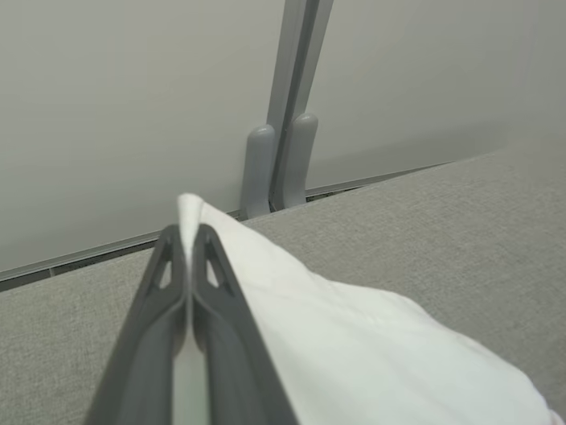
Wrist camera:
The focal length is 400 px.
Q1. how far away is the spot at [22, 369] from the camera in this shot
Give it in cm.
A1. Close to 17.6 centimeters.

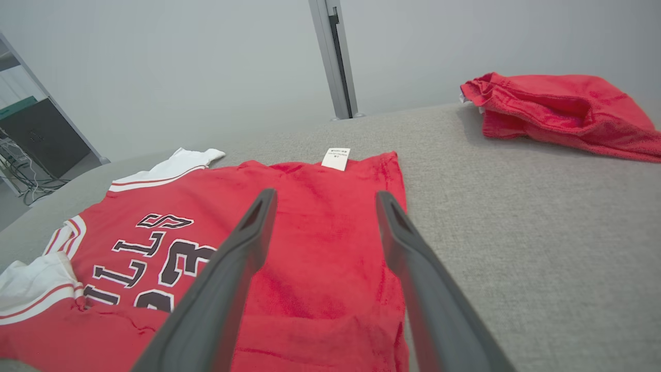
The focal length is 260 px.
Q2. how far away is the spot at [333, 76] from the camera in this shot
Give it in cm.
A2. Close to 66.2 centimeters.

